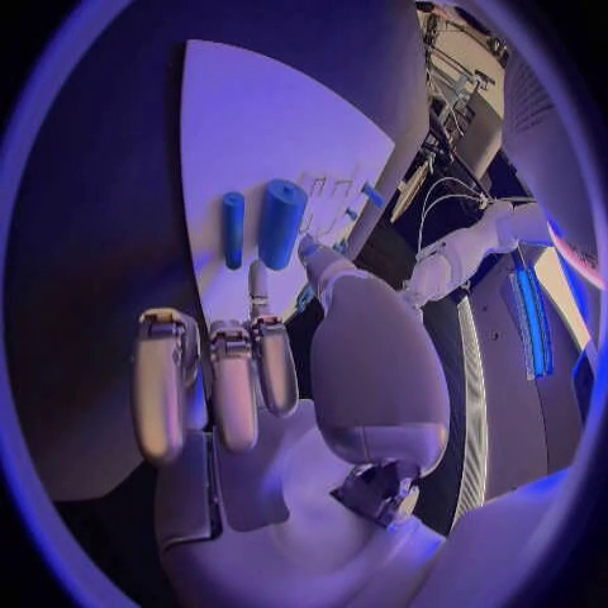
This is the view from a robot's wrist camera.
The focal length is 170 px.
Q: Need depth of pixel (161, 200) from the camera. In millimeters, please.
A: 69 millimeters
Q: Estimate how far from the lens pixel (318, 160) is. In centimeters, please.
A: 14.4 centimeters
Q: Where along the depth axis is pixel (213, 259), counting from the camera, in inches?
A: 4.9 inches
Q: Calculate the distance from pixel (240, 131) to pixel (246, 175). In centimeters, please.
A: 2.7 centimeters
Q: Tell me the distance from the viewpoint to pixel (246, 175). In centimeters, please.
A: 10.1 centimeters
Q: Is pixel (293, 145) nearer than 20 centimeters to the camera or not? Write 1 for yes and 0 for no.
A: 1
